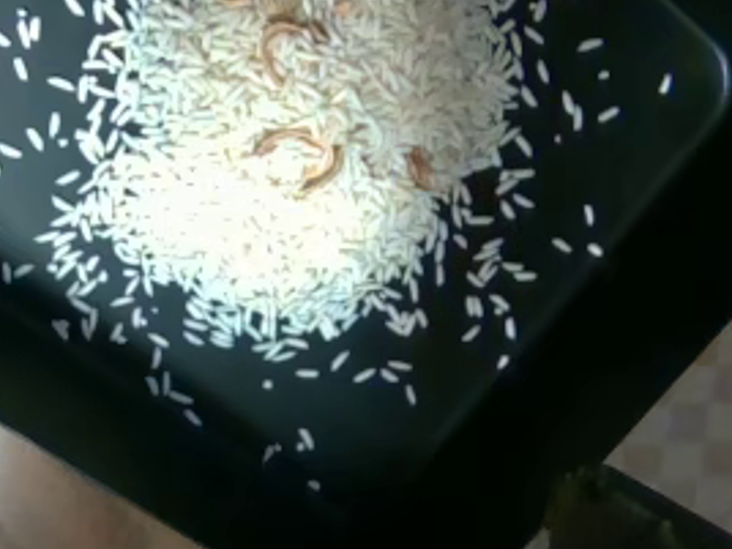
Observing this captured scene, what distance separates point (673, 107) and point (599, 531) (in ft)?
0.611

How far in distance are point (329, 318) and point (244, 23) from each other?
0.084 meters

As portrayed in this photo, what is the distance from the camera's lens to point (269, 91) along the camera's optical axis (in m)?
0.221

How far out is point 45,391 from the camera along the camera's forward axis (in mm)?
214

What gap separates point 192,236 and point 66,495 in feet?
0.285

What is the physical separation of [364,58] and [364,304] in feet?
0.221

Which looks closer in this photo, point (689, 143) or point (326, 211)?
point (326, 211)

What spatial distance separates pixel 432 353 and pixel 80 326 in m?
0.099

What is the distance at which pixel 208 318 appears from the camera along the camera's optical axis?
23.9cm

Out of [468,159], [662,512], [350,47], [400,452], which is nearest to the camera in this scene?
[662,512]

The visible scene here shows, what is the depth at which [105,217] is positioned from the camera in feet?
0.728

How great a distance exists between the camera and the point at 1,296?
0.221 m

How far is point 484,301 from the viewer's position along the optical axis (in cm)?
26.2

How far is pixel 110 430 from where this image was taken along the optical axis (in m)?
0.224

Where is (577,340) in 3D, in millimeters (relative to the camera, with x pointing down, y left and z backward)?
(17, -56, -264)

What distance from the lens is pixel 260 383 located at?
0.251 metres

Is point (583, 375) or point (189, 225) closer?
point (189, 225)

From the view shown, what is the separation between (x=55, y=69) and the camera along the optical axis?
20.6 cm

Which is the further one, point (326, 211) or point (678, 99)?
point (678, 99)

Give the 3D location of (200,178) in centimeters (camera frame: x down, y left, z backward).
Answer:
(-2.4, 4.3, -22.4)

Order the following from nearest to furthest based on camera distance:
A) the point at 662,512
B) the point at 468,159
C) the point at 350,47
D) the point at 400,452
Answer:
1. the point at 662,512
2. the point at 350,47
3. the point at 468,159
4. the point at 400,452

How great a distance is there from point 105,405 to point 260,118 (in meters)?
0.086

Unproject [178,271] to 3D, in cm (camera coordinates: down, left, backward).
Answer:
(-0.1, 5.0, -23.2)
